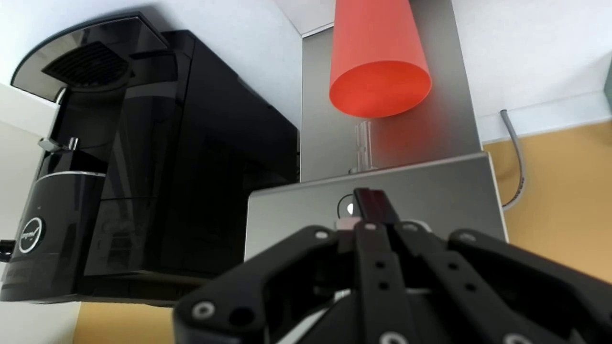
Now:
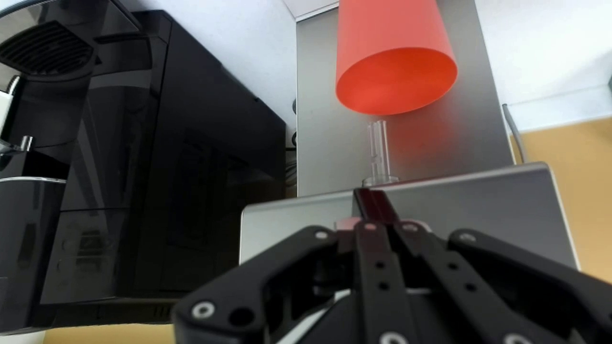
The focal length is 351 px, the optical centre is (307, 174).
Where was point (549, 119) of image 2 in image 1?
[547, 124]
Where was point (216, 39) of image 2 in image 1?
[233, 53]
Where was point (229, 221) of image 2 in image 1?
[243, 215]
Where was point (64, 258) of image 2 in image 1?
[103, 239]
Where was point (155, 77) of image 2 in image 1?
[180, 88]
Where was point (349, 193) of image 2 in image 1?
[333, 180]
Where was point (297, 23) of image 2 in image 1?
[303, 39]
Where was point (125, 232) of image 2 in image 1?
[153, 218]
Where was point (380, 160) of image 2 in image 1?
[364, 155]
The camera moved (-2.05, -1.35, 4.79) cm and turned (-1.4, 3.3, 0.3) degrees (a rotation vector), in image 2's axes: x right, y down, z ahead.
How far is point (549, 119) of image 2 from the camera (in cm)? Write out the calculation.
Same point in image 1: (547, 124)
Lens distortion: small
Without the rotation = (547, 124) rotated by (1.4, -3.3, -0.3) degrees = (519, 116)
Parallax in x = 519 - 549 = -30 px
Pixels from centre = 519 - 307 = 212 px
Depth = (focal length · move right - pixels from centre · move ahead) / parallax = (351 · (-2.05) - 212 · 4.79) / (-30) = (-719.55 - 1015.48) / (-30) = -1735.03 / (-30) = 57.8 cm
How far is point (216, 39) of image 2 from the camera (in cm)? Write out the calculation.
Same point in image 1: (233, 53)
Lens distortion: small
Without the rotation = (233, 53) rotated by (1.4, -3.3, -0.3) degrees = (210, 42)
Parallax in x = 210 - 216 = -6 px, too small to triangulate
Depth ≈ 44.6 cm
